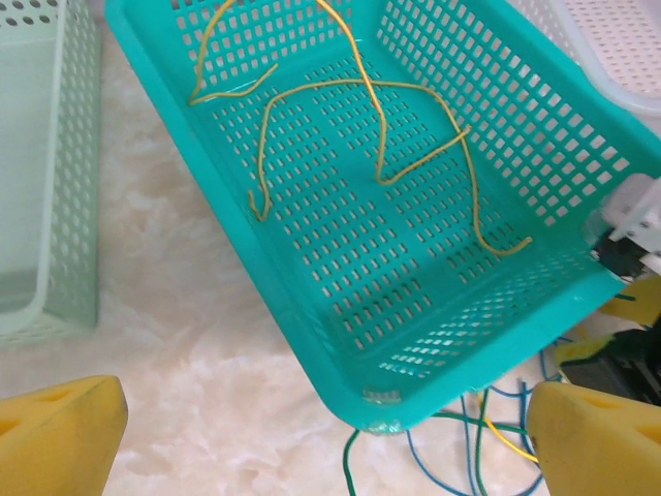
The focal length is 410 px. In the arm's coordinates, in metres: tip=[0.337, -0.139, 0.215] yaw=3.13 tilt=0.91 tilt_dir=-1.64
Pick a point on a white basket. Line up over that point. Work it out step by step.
White basket: at (42, 83)
Going straight down, the gripper lands at: (304, 430)
Offset right in the picture ≈ -0.257 m
Offset up in the picture ≈ 0.297 m
Picture right, in the arm's axes = (cos(yaw), sin(yaw)) = (cos(3.13), sin(3.13)) = (-1.000, 0.012)
Picture up, in the arm's axes = (-sin(yaw), cos(yaw)) = (-0.012, -1.000)
Move = offset right × picture right + offset up × picture up = -0.257 × (-1.000, 0.012) + 0.297 × (-0.012, -1.000) = (0.253, -0.300) m
New position = tip + move = (0.337, -0.139) + (0.253, -0.300) = (0.590, -0.439) m
Length of the move = √(0.253² + (-0.300)²) = 0.392 m
Lined up before the move (within 0.02 m)? 0.392 ≥ 0.02, so no
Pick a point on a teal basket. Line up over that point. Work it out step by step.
Teal basket: at (400, 317)
Going straight down, the gripper lands at: (304, 430)
Offset right in the picture ≈ 0.069 m
Offset up in the picture ≈ 0.079 m
Picture right, in the arm's axes = (cos(yaw), sin(yaw)) = (cos(3.13), sin(3.13)) = (-1.000, 0.012)
Picture up, in the arm's axes = (-sin(yaw), cos(yaw)) = (-0.012, -1.000)
Move = offset right × picture right + offset up × picture up = 0.069 × (-1.000, 0.012) + 0.079 × (-0.012, -1.000) = (-0.070, -0.078) m
New position = tip + move = (0.337, -0.139) + (-0.070, -0.078) = (0.267, -0.217) m
Length of the move = √((-0.070)² + (-0.078)²) = 0.105 m
Lined up before the move (within 0.02 m)? 0.105 ≥ 0.02, so no
